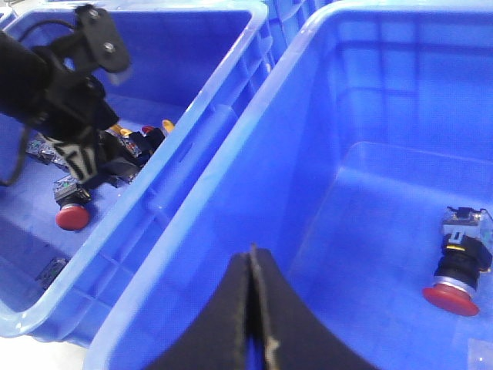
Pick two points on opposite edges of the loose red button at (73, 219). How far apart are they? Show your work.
True size: about 3.2 cm
Edge pixels: (73, 203), (73, 230)
Size in pixels = 230 - 203 = 27 px
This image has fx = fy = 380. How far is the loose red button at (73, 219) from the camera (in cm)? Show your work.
Distance from the camera = focal length * true size / size in pixels = 380 * 3.2 / 27 = 45.0 cm
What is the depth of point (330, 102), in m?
0.340
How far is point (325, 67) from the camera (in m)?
0.314
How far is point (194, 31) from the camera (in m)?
0.387
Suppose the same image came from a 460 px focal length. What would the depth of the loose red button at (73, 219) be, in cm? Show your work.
Distance from the camera = focal length * true size / size in pixels = 460 * 3.2 / 27 = 54.5 cm
